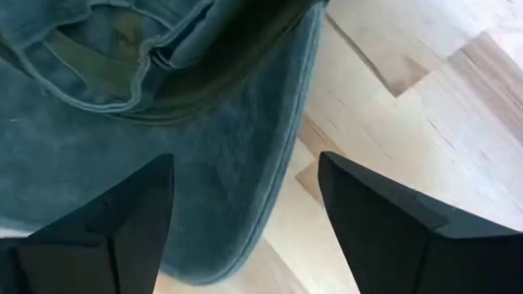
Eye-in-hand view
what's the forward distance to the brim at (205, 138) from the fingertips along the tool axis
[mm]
31 mm
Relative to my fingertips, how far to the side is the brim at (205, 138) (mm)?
Left: 18 mm
